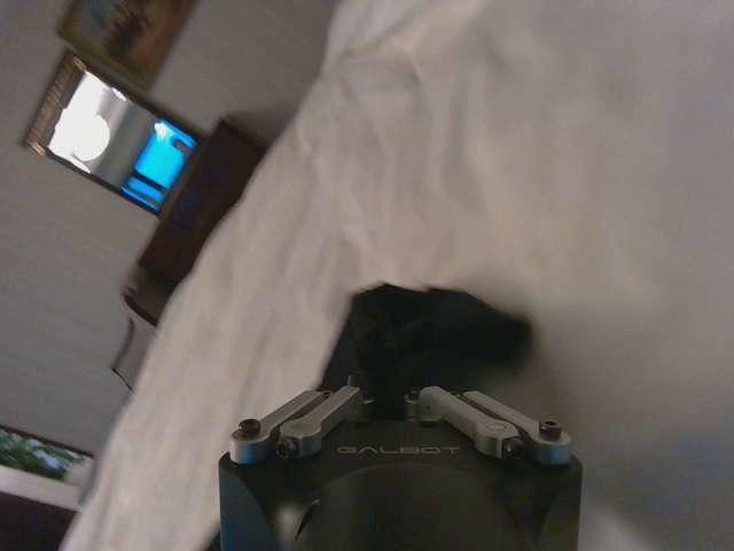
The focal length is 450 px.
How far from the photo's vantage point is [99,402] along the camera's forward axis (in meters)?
3.933

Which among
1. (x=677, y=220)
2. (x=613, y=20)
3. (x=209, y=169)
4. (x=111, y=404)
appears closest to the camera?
(x=677, y=220)

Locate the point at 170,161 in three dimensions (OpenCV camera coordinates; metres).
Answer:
(-1.419, -0.872, 3.316)

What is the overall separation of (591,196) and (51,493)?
5.706 metres

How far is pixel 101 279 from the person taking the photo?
3554mm

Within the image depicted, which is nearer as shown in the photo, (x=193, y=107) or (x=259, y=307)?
(x=259, y=307)

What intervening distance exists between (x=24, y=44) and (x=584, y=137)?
12.498ft

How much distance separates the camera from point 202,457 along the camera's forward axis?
0.474m

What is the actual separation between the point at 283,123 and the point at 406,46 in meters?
2.810

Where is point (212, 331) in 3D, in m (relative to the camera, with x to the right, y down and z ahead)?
(-0.243, 0.086, 0.733)

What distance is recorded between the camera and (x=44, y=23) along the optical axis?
2875 millimetres

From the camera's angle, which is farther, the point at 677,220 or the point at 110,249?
the point at 110,249

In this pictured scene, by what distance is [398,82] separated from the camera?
1.951ft

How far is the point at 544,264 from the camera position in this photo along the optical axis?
21.1 centimetres

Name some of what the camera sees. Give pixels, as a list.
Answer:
- black cloth (430, 332)

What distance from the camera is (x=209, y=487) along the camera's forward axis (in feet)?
1.402

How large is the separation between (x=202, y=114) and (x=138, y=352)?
200.2 cm

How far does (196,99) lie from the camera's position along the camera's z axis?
3220 mm
